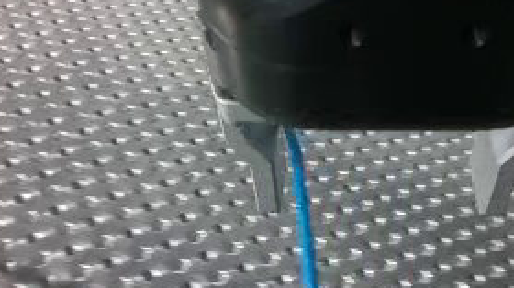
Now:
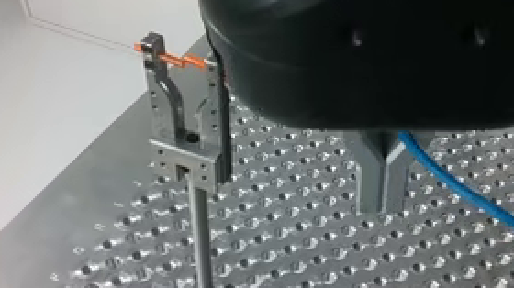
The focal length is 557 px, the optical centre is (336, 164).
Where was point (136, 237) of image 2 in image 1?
out of view
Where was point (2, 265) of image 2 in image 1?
out of view
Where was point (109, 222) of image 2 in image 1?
out of view
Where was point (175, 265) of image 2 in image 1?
out of view
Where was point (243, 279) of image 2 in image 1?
out of view
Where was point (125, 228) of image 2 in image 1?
out of view
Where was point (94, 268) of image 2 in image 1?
out of view
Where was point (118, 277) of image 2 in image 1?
out of view
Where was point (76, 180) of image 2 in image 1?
out of view
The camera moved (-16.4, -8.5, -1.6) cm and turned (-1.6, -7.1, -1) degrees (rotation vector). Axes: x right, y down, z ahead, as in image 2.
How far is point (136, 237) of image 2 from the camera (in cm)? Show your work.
Same point in image 1: out of view, so can't triangulate
Depth ~ 34.7 cm
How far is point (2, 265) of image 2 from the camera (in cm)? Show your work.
Same point in image 1: out of view, so can't triangulate
Depth ~ 32.2 cm
